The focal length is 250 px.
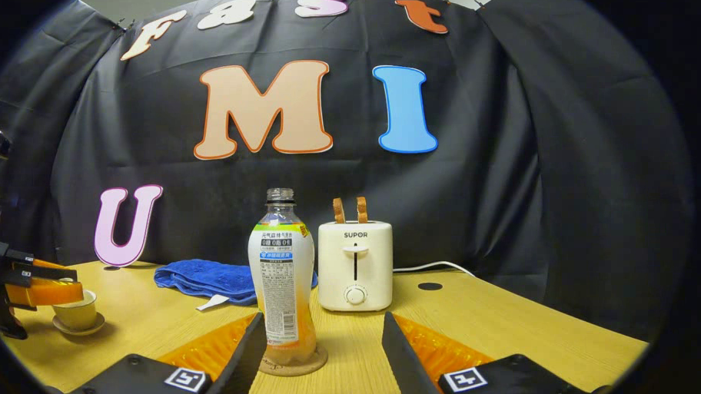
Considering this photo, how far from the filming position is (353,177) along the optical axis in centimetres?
62.6

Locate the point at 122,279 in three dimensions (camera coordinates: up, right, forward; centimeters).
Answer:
(-23.1, -57.3, 38.8)

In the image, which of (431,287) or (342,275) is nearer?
(342,275)

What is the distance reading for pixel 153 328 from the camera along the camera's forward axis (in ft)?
0.73

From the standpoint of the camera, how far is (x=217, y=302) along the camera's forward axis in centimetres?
36.1

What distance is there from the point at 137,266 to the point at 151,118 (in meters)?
0.55

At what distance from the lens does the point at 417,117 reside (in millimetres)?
635

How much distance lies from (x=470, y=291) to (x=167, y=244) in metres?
0.83

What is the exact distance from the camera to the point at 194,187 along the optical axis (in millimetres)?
599

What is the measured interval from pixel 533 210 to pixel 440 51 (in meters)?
0.63

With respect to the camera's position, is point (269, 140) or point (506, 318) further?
point (269, 140)

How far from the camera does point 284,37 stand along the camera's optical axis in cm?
61.9

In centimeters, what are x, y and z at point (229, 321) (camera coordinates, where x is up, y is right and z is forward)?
(-21.9, -18.5, 30.5)

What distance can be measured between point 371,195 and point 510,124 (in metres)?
0.49

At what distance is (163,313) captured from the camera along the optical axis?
279 mm

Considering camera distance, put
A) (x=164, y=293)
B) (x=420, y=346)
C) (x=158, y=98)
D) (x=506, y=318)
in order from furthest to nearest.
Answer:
(x=158, y=98)
(x=164, y=293)
(x=506, y=318)
(x=420, y=346)

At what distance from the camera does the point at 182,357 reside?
67 millimetres
